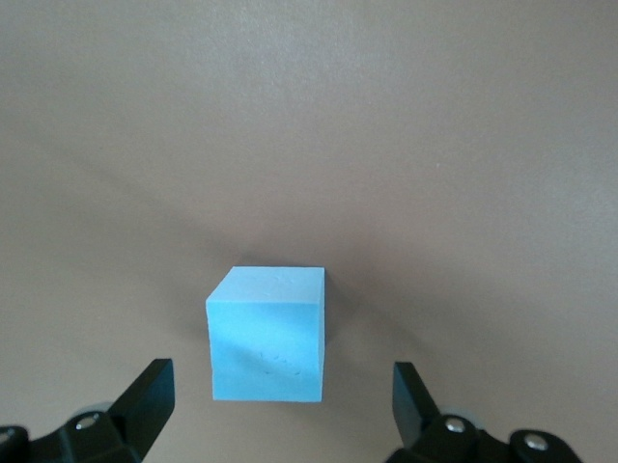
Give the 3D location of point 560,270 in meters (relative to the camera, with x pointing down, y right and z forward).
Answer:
(0.024, 0.161, 0.239)

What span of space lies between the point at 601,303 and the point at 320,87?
229 mm

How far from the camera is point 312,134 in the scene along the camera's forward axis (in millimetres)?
230

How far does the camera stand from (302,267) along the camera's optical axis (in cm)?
24.8

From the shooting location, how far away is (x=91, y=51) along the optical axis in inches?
8.96

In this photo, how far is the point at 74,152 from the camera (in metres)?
0.241

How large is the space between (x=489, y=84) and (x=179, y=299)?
0.240 metres

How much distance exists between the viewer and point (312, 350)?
0.197m

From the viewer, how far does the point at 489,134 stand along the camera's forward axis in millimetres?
224

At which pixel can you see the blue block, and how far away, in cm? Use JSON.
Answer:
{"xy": [267, 336], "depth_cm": 19.6}

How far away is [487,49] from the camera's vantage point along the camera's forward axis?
0.214 metres

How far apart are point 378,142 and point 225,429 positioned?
23.3 centimetres

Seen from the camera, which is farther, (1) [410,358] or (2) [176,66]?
(1) [410,358]

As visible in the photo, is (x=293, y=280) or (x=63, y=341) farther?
(x=63, y=341)

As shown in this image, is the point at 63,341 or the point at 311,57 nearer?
the point at 311,57

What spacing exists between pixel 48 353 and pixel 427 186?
0.292m

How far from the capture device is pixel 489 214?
0.234 m

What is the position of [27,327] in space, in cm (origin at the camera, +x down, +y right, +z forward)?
(6.9, -20.6, 26.8)
